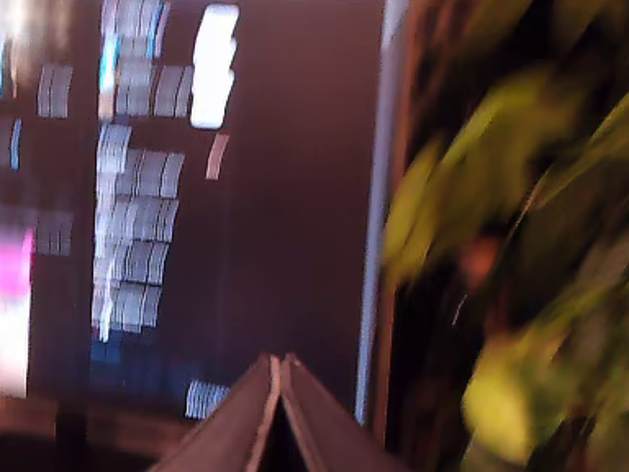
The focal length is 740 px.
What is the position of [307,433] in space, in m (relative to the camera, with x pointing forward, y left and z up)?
(0.102, 0.001, -0.027)

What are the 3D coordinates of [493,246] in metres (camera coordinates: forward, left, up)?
(0.515, -0.121, -0.007)

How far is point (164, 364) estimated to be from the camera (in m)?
0.504

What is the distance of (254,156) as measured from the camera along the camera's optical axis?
18.50 inches

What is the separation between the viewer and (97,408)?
520 millimetres

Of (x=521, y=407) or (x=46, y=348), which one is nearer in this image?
(x=521, y=407)

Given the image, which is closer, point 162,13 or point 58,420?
point 162,13

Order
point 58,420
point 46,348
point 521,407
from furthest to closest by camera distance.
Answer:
point 58,420 → point 46,348 → point 521,407

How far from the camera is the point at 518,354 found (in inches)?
18.13

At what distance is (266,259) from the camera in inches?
18.82

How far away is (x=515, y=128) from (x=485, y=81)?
0.042 m

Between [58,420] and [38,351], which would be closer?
[38,351]

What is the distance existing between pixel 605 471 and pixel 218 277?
24.8 centimetres

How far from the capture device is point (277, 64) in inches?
18.08

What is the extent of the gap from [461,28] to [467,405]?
0.805 feet

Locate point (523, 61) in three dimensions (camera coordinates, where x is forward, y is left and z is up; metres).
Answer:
(0.489, -0.134, 0.113)

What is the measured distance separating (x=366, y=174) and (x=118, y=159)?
0.166 meters

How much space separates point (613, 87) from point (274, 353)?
26.6 cm

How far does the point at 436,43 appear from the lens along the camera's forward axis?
50.6 cm

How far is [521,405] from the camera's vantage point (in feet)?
1.467

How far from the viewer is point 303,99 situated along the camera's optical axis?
0.459 metres

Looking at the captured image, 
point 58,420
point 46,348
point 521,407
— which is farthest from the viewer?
point 58,420

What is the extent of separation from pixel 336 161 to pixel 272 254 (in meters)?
0.073
